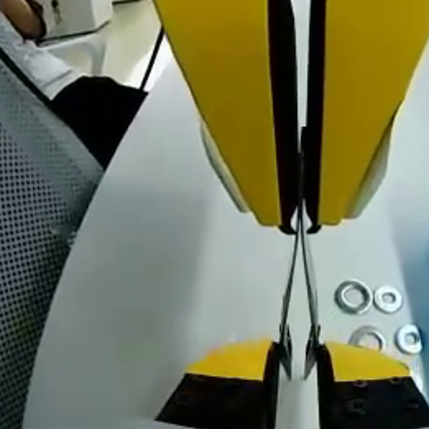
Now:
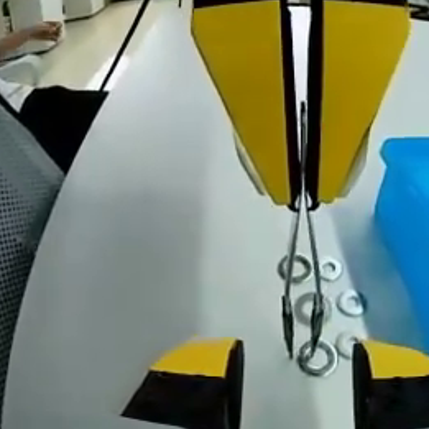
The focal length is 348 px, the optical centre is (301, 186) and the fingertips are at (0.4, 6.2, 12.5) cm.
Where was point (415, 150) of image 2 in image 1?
out of view
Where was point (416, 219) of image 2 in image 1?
out of view
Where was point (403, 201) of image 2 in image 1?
out of view
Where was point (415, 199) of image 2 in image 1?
out of view
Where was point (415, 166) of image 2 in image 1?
out of view
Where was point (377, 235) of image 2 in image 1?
out of view
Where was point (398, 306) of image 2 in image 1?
out of view
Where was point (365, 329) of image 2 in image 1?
[421, 369]
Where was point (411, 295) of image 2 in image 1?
out of view
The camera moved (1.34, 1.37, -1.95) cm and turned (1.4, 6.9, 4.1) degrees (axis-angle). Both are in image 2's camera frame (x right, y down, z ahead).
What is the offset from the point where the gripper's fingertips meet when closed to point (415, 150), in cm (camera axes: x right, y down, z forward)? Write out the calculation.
Match in image 1: out of view, so can't triangulate
Estimated depth ≈ 20.2 cm
Right of the camera ≈ 6.9 cm
Down from the camera ≈ -2.2 cm
Offset = (right, down, depth) - fingertips = (6.9, -2.2, 20.2) - (0.4, 6.2, 12.5) = (6.5, -8.4, 7.7) cm
Between the fingers? no
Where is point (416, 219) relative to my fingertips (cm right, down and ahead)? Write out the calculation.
Match in image 1: out of view, so can't triangulate
Estimated depth ≈ 16.8 cm
Right of the camera ≈ 5.8 cm
Down from the camera ≈ 1.6 cm
Offset = (right, down, depth) - fingertips = (5.8, 1.6, 16.8) - (0.4, 6.2, 12.5) = (5.4, -4.6, 4.3) cm
Between the fingers? no
